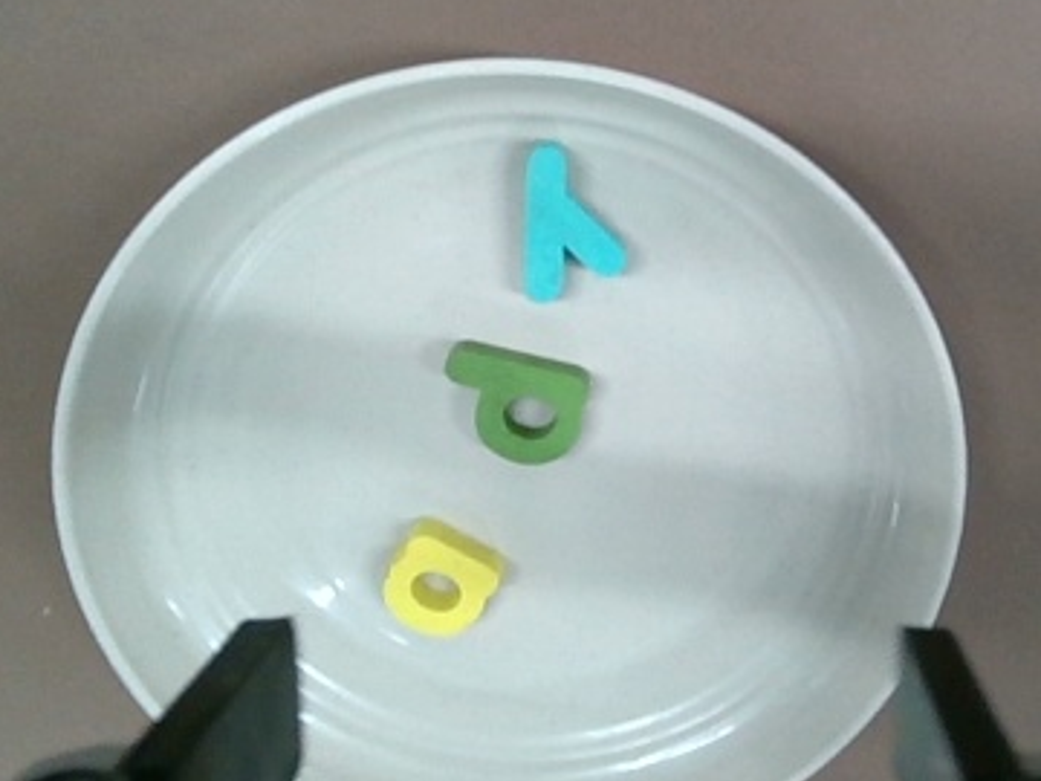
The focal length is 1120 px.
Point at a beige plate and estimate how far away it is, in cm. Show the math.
Location: (215, 339)
Opposite edges: (53, 467), (967, 467)
Span in pixels = 967 − 53 = 914 px
Physical span ≈ 19.7 cm
Distance from the camera = focal length × physical span ÷ span in pixels = 1120 × 19.7 ÷ 914 = 24.1 cm
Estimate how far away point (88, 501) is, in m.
0.24
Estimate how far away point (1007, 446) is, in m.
0.28
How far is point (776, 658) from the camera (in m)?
0.28
